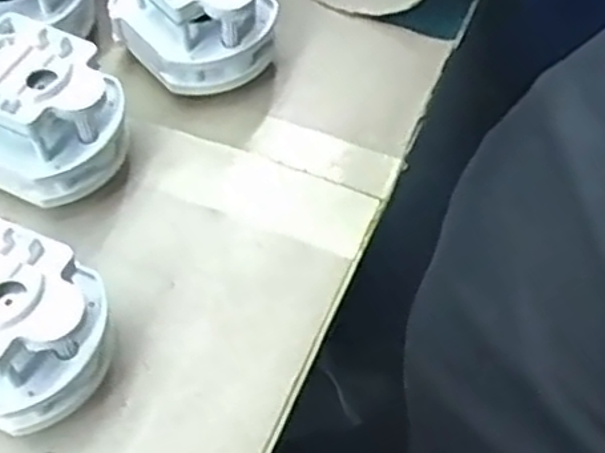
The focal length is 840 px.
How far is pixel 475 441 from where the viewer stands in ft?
0.986

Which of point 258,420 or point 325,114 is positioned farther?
point 325,114

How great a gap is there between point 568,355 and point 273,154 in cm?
14.6

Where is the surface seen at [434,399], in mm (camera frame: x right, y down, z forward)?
(52, 68, 329)

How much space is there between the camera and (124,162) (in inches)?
13.08

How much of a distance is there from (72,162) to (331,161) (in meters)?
0.104

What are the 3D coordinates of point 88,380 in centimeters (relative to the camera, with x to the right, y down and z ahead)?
(-6.9, 5.0, 26.5)

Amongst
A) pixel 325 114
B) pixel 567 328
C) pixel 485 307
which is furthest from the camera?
pixel 325 114

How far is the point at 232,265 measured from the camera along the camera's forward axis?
315 millimetres

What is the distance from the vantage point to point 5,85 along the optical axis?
0.295m

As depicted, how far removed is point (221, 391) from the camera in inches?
11.21

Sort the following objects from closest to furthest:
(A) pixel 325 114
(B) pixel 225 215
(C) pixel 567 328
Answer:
1. (C) pixel 567 328
2. (B) pixel 225 215
3. (A) pixel 325 114

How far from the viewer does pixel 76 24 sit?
36.2cm

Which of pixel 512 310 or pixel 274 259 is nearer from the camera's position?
pixel 512 310

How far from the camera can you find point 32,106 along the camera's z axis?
0.960 ft

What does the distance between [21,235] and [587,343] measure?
0.579ft

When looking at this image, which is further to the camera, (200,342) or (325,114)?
(325,114)

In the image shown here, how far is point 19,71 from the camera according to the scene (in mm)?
300

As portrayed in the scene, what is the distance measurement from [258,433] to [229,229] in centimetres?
8.5

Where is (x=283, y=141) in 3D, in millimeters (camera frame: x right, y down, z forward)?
(-8, -35, 352)

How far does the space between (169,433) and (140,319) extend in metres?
0.044

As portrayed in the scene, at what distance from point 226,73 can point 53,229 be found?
9.5 centimetres

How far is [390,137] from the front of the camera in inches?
13.95
